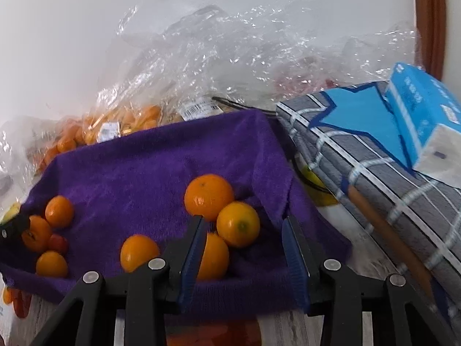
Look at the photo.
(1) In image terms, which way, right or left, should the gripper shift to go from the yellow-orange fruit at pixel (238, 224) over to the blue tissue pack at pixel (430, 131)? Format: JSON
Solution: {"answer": "right"}
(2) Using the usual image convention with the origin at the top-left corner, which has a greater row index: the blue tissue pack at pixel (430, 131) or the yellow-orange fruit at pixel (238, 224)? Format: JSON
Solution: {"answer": "the yellow-orange fruit"}
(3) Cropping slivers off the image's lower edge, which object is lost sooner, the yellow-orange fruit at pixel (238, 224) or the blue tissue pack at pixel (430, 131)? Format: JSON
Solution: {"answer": "the yellow-orange fruit"}
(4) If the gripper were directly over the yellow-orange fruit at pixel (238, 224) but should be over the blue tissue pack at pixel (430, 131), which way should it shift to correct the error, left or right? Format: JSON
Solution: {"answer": "right"}
